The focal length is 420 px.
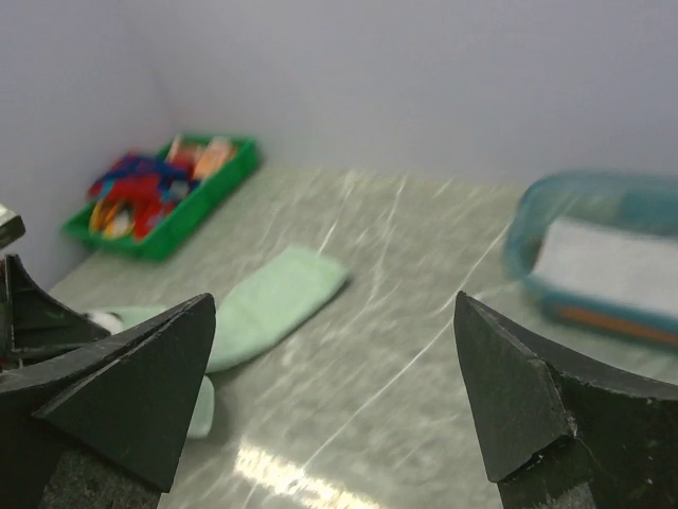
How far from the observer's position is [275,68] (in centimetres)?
79.2

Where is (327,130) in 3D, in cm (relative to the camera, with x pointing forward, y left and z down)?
(83.7, 3.9, -24.5)

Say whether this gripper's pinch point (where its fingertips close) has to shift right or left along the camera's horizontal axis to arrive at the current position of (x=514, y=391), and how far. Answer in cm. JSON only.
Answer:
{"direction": "right", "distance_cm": 4.4}

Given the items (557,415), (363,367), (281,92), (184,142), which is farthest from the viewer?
(184,142)

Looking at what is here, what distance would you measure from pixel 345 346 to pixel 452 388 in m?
0.148

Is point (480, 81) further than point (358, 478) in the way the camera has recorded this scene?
Yes

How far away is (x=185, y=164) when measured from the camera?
0.901 m

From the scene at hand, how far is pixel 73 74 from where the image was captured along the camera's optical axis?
80.7cm

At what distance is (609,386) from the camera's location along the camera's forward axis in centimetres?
6.8

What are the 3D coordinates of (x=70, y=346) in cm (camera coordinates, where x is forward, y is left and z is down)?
(38.8, 26.0, 8.7)

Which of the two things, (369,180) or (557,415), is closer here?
(557,415)

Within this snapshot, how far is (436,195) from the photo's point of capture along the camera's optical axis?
753 millimetres

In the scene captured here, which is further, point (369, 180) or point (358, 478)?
point (369, 180)

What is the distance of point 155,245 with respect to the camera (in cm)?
74.8

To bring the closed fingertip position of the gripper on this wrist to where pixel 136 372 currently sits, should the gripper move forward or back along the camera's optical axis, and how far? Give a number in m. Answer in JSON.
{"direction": "back", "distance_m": 0.055}

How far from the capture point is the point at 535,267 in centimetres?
53.0

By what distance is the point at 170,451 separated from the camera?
0.112 metres

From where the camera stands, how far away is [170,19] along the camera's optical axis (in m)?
0.826

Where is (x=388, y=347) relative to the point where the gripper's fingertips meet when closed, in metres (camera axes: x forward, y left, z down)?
(0.389, -0.058, 0.103)

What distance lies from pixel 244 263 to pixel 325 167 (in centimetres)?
30.5

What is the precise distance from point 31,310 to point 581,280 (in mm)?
593

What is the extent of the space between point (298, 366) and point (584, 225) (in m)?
0.447

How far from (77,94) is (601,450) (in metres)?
1.011

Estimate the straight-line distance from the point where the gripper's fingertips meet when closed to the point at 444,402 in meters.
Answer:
0.371

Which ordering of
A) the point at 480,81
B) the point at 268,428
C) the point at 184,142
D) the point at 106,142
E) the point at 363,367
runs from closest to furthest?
the point at 268,428 < the point at 363,367 < the point at 480,81 < the point at 106,142 < the point at 184,142

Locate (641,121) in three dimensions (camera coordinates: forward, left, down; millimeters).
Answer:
(580, -414, -185)

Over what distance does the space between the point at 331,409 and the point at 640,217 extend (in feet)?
1.611
